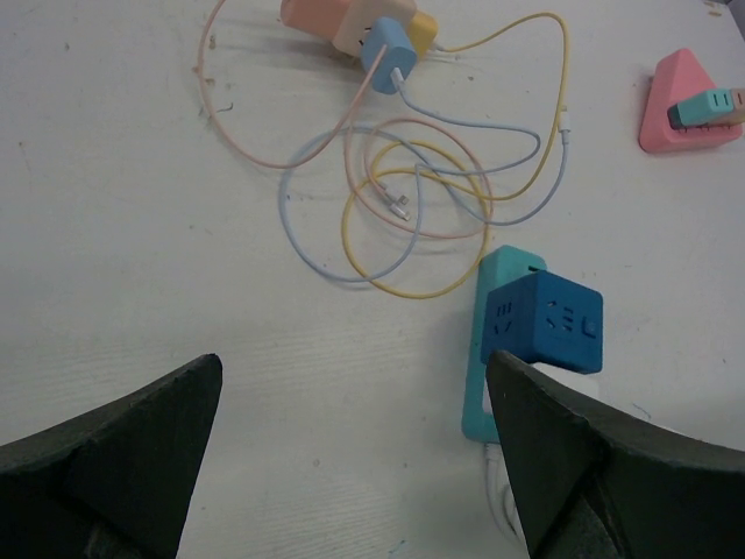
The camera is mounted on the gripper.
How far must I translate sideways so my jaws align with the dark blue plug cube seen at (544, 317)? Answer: Approximately 11.4 centimetres right.
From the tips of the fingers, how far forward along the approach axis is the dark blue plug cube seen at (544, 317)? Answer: 9.5 centimetres or so.
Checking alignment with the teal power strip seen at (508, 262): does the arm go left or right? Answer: Right, I think.
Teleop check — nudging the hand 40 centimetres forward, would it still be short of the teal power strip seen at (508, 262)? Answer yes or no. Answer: no
